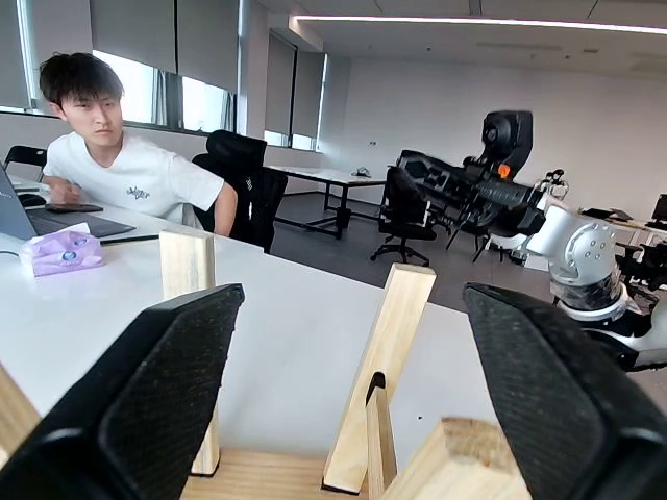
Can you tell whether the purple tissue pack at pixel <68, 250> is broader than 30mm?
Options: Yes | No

Yes

